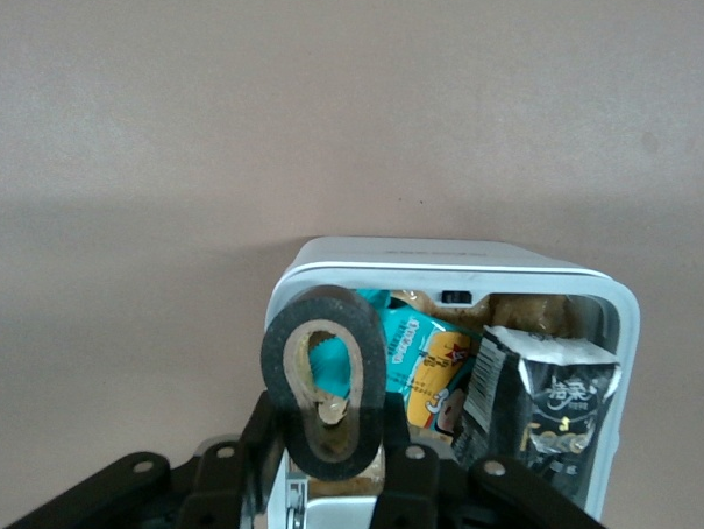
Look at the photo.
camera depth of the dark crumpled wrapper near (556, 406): 16.4 cm.
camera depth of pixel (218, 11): 25.8 cm.
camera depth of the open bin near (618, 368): 16.8 cm.
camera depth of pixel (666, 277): 30.0 cm.
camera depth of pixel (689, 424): 32.3 cm.
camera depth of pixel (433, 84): 27.1 cm.
